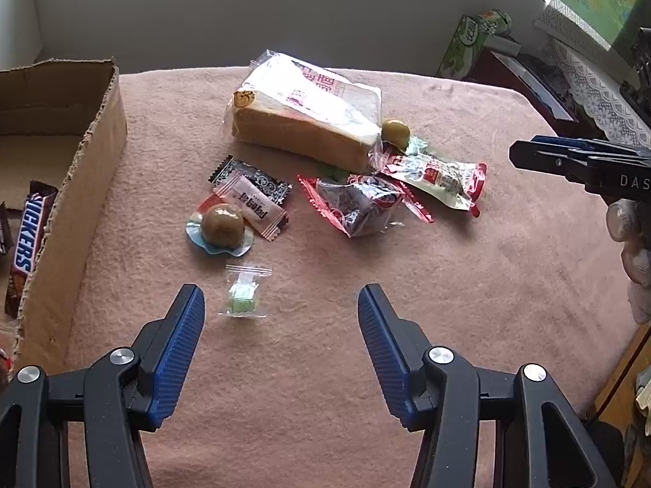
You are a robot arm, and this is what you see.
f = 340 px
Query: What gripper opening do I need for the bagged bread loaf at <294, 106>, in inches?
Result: Just about 4.3 inches.
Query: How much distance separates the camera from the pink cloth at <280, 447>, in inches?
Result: Looks like 5.1 inches.
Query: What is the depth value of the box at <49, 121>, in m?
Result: About 0.215 metres.
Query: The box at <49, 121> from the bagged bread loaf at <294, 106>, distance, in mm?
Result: Just about 194 millimetres.
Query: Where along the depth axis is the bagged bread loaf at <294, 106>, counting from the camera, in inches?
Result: Its depth is about 9.0 inches.
